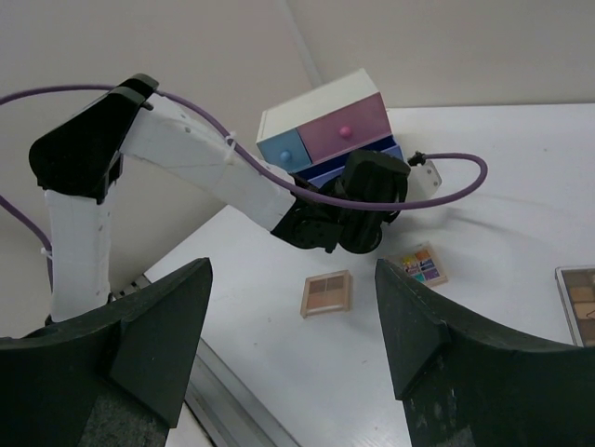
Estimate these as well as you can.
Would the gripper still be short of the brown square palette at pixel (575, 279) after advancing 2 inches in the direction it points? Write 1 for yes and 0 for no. 1
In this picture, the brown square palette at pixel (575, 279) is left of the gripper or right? right
